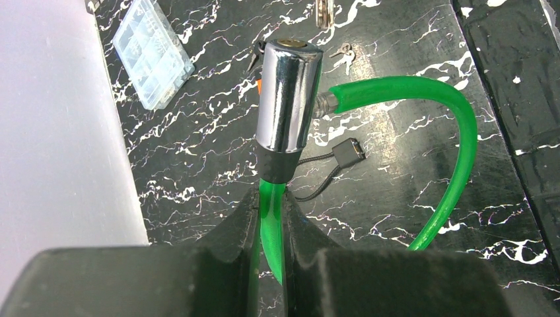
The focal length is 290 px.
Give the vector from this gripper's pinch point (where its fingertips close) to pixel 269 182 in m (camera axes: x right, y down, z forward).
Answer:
(0.000, -0.008, -0.022)

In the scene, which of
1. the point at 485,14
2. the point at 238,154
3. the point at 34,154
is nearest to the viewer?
the point at 485,14

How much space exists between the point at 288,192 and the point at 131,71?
606mm

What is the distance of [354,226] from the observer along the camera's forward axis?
0.409 m

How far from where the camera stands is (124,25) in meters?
0.607

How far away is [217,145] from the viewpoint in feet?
1.770

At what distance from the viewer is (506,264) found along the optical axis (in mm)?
318

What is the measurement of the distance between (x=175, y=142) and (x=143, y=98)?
0.111 m

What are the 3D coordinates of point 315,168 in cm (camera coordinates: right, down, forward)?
(6.3, 1.1, 43.5)

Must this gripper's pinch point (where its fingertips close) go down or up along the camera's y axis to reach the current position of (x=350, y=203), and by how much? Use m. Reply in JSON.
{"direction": "down", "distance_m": 0.043}

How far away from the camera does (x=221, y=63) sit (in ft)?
1.708

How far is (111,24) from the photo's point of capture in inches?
27.53

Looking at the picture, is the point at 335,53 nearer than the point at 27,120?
Yes

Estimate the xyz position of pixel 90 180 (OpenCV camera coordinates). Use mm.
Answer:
(-417, 44, 641)

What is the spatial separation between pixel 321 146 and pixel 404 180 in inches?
4.87

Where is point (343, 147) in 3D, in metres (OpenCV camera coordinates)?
(0.094, -0.019, 0.392)

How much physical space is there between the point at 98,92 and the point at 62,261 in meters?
0.824

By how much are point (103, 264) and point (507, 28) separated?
1.362ft

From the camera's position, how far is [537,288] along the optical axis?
0.306 m

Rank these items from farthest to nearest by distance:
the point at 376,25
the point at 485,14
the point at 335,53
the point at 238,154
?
the point at 238,154
the point at 335,53
the point at 376,25
the point at 485,14

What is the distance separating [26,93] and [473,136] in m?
0.776

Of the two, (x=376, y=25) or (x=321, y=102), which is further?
(x=376, y=25)

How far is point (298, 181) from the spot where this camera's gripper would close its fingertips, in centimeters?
30.7

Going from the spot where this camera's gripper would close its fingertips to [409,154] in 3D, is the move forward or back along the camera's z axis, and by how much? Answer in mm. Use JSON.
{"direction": "forward", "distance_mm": 215}

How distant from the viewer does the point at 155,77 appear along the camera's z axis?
22.42 inches

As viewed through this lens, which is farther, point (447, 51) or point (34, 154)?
point (34, 154)

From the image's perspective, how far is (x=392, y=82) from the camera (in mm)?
140
